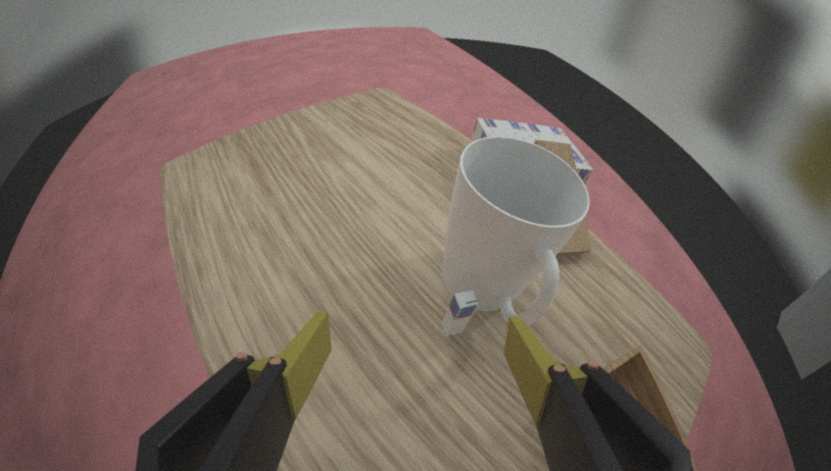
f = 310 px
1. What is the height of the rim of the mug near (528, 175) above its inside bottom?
Approximately 11.3 cm.
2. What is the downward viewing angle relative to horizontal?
Approximately 49°.
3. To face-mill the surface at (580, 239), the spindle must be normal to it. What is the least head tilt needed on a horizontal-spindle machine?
Approximately 62°.
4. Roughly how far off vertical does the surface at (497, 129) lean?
Approximately 90°.
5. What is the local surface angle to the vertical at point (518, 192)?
Approximately 4°.
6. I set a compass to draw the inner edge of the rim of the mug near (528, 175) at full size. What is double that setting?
Approximately 9.0 cm.
